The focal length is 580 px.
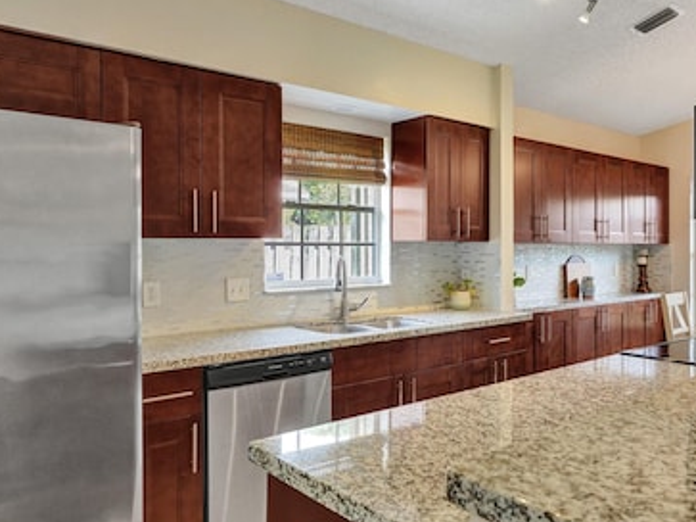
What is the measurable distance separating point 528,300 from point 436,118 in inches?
80.7

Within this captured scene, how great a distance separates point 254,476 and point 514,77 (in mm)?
3358

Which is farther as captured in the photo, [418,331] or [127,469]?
[418,331]

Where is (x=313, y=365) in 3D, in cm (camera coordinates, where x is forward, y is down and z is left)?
(276, 49, 15)

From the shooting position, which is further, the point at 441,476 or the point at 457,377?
the point at 457,377

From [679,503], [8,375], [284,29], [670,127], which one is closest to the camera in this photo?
[679,503]

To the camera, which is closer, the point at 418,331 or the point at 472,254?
the point at 418,331

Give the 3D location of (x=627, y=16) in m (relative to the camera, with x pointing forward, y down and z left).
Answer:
(3.58, -1.55, -1.78)

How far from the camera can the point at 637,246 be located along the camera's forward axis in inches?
241

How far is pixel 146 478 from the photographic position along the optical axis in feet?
7.68

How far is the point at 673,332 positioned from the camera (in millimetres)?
5485

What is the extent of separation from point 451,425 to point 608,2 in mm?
3135

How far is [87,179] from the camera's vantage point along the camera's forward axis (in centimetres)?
199

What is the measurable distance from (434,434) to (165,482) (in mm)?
1535

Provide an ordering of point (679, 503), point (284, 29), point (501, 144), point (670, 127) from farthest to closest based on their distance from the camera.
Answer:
point (670, 127), point (501, 144), point (284, 29), point (679, 503)

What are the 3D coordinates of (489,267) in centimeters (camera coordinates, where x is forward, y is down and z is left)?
(407, 5, -101)

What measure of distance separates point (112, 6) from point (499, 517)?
8.64 ft

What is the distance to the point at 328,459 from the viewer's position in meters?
1.11

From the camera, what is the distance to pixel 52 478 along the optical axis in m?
1.92

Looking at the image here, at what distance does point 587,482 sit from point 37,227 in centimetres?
183

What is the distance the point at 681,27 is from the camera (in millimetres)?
3833

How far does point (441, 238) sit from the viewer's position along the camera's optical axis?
12.4 feet

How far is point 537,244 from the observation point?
16.7 ft
